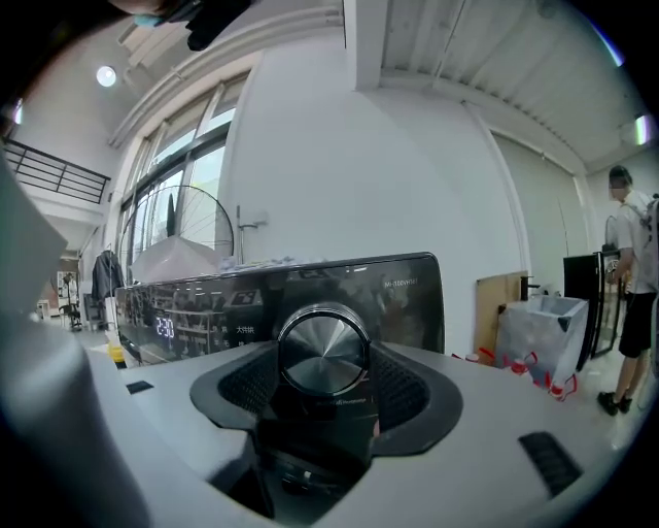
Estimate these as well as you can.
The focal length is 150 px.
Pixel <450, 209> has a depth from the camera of 32.3 inches.
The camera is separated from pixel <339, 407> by 4.2 inches.
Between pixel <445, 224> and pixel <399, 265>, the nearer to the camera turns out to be pixel <399, 265>.
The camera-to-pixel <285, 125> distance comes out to 36.7 inches.
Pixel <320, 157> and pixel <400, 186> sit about 21.1 inches from each other.
